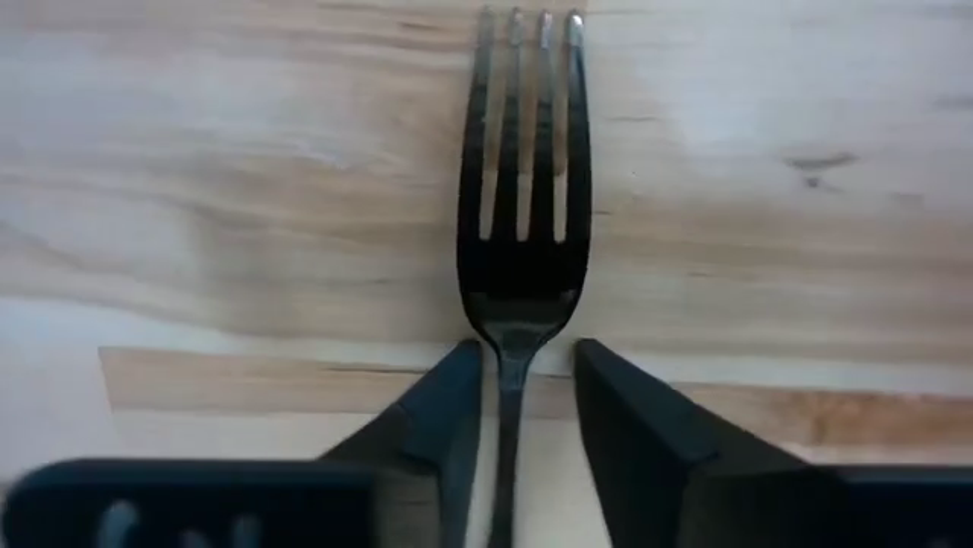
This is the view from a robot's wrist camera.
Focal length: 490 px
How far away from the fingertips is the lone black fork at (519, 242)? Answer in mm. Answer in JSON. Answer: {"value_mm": 34}
